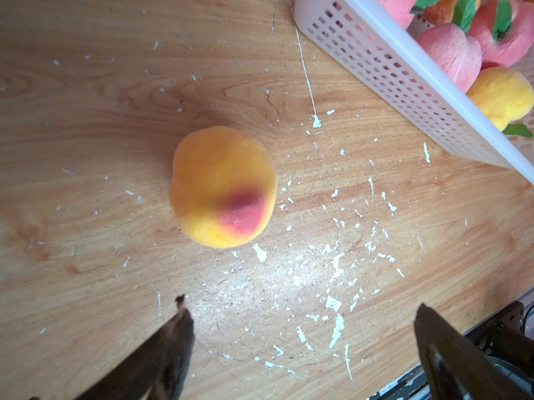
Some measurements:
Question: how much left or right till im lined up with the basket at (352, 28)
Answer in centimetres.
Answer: Right 4.1cm

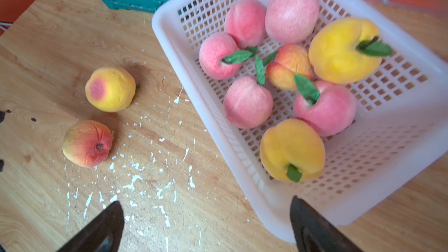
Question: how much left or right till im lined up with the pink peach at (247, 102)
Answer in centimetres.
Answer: Right 5.5cm

